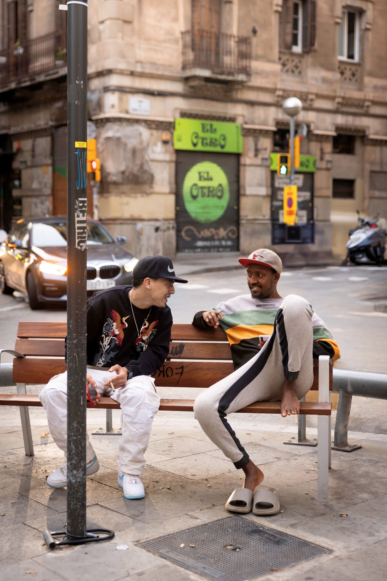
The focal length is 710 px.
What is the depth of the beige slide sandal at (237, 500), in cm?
368.4
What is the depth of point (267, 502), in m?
3.65
